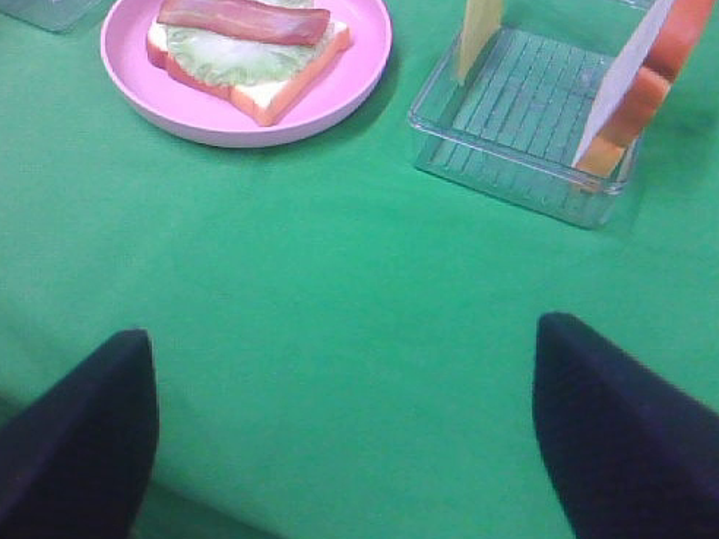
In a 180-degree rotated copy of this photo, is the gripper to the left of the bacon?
yes
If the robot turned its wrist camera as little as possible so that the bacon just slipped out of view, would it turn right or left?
right
